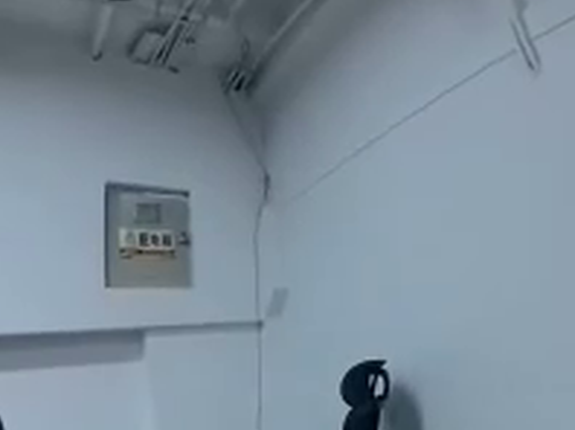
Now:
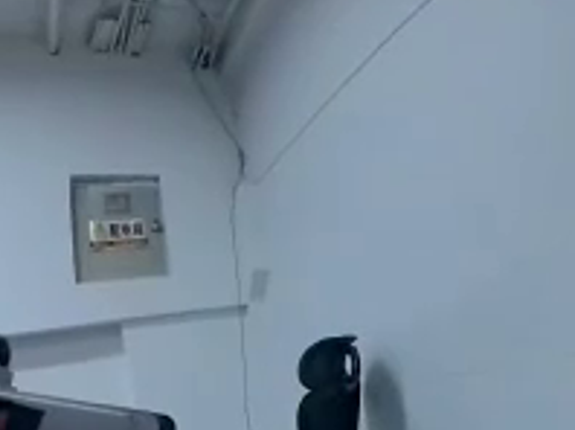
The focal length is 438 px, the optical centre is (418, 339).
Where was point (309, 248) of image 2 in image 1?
[336, 275]
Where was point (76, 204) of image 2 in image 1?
[109, 211]
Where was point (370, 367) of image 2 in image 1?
[393, 389]
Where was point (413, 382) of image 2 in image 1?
[431, 402]
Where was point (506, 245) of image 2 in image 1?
[532, 294]
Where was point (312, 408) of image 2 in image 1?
[352, 423]
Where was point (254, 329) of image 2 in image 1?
[271, 345]
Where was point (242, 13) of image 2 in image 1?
[282, 45]
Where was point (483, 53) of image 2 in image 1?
[524, 130]
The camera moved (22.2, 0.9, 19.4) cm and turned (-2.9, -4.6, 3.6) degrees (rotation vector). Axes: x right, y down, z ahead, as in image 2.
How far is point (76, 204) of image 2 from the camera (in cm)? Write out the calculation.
Same point in image 1: (109, 211)
Lens distortion: too large to triangulate
Depth ≈ 172.2 cm
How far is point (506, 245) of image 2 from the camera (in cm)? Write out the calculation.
Same point in image 1: (532, 294)
Lens distortion: small
Corrected for the turn = (532, 294) rotated by (2.9, 4.6, -3.6) degrees = (567, 262)
Parallax in x = 567 - 506 = 61 px
Pixels from centre = 567 - 418 = 149 px
Depth = (focal length × move right - pixels from centre × move ahead) / parallax = (438 × 22.2 - 149 × 19.4) / 61 = (9723.6 - 2890.6) / 61 = 6833 / 61 = 112.0 cm
